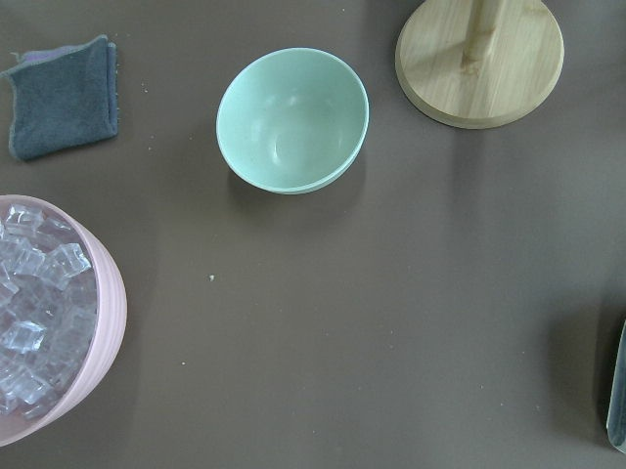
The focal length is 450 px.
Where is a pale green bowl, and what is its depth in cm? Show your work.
Pixel: (294, 111)
Opposite edges: (217, 120), (368, 120)
Size in pixels = 368 − 217 = 151 px
True size ≈ 13.3 cm
Distance from the camera = focal length × true size / size in pixels = 450 × 13.3 / 151 = 39.6 cm
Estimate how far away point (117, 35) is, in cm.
51.8
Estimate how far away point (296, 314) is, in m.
0.41
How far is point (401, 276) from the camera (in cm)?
39.9
